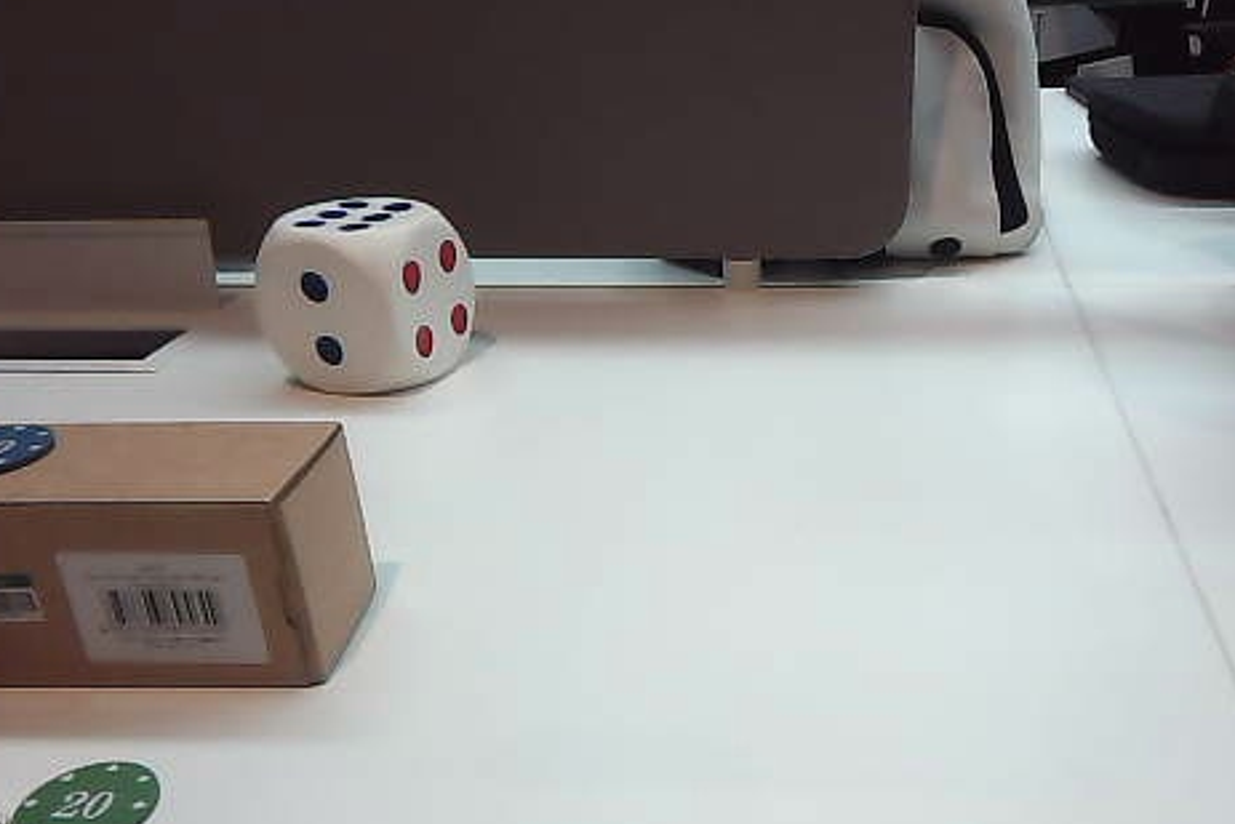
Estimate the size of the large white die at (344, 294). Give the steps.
True size ~ 10.6 cm
Opposite edges: (257, 294), (473, 294)
Apparent size = 473 - 257 = 216 px
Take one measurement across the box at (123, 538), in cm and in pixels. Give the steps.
True size ~ 8.8 cm
Opposite edges: (123, 424), (125, 682)
Apparent size = sqrt((125 - 123)**2 + (682 - 424)**2) = 258 px
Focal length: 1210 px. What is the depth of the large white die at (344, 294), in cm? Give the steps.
Distance = focal length * true size / apparent size = 1210 * 10.6 / 216 = 59.4 cm
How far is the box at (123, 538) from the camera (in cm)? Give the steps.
Distance = focal length * true size / apparent size = 1210 * 8.8 / 258 = 41.3 cm
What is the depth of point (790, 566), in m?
0.46
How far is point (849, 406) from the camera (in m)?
0.59
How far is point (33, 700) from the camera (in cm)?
39.5
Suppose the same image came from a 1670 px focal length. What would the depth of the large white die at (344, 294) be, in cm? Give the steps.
Distance = focal length * true size / apparent size = 1670 * 10.6 / 216 = 82.0 cm
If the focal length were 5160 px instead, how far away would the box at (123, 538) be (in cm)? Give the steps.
Distance = focal length * true size / apparent size = 5160 * 8.8 / 258 = 176.0 cm
